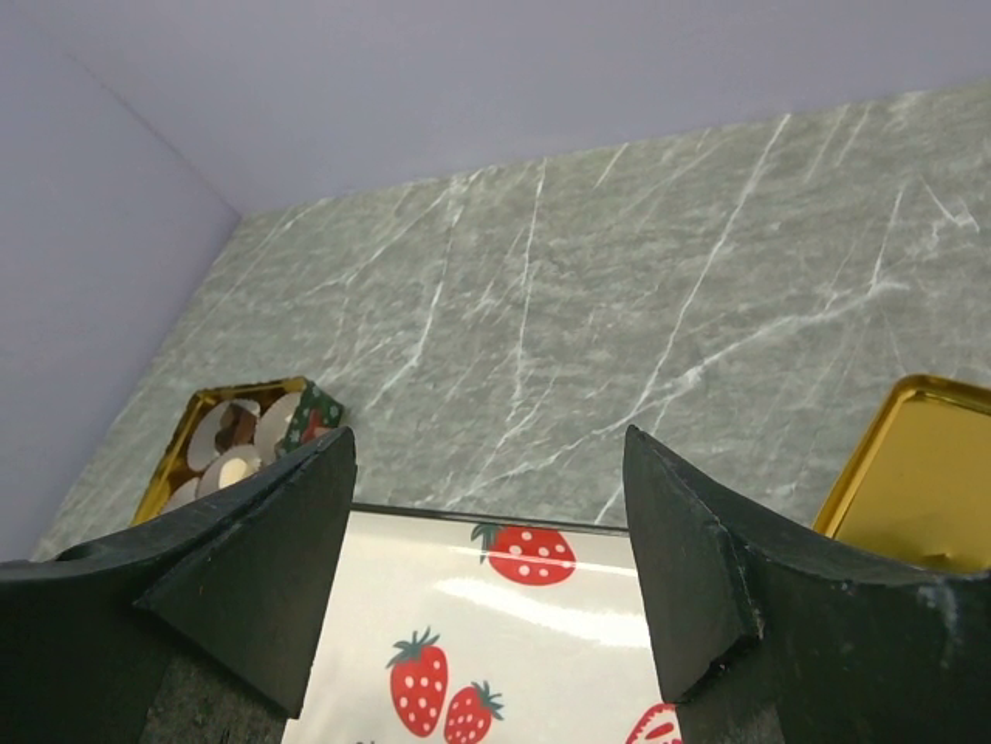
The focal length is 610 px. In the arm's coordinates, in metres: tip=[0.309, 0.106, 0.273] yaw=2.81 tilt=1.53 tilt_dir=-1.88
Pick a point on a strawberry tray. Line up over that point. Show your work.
Strawberry tray: at (473, 631)
Where the gripper would land: (718, 656)
Offset right in the image ≈ -0.155 m
Offset up in the image ≈ 0.028 m
Image right, in the arm's axes = (cos(yaw), sin(yaw)) = (cos(2.81), sin(2.81)) = (-0.946, 0.326)
Image up, in the arm's axes = (-sin(yaw), cos(yaw)) = (-0.326, -0.946)
Move = offset right * image right + offset up * image up = -0.155 * (-0.946, 0.326) + 0.028 * (-0.326, -0.946) = (0.138, -0.077) m
Target = tip + move = (0.309, 0.106) + (0.138, -0.077) = (0.447, 0.029) m
Distance to move = sqrt(0.138^2 + (-0.077)^2) = 0.158 m
Lined up before moving (within 0.02 m)? 0.158 >= 0.02, so no
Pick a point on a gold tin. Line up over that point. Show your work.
Gold tin: at (909, 499)
Where the gripper would land: (718, 656)
Offset right in the image ≈ 0.117 m
Offset up in the image ≈ 0.069 m
Image right, in the arm's axes = (cos(yaw), sin(yaw)) = (cos(2.81), sin(2.81)) = (-0.946, 0.326)
Image up, in the arm's axes = (-sin(yaw), cos(yaw)) = (-0.326, -0.946)
Move = offset right * image right + offset up * image up = 0.117 * (-0.946, 0.326) + 0.069 * (-0.326, -0.946) = (-0.133, -0.027) m
Target = tip + move = (0.309, 0.106) + (-0.133, -0.027) = (0.176, 0.079) m
Distance to move = sqrt((-0.133)^2 + (-0.027)^2) = 0.136 m
Lined up before moving (within 0.02 m)? 0.136 >= 0.02, so no
